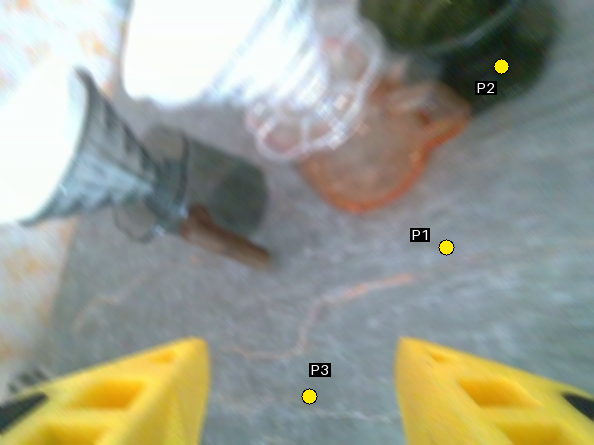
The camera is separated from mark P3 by 26.9cm.
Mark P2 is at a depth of 23.4cm.
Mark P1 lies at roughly 23.7cm from the camera.
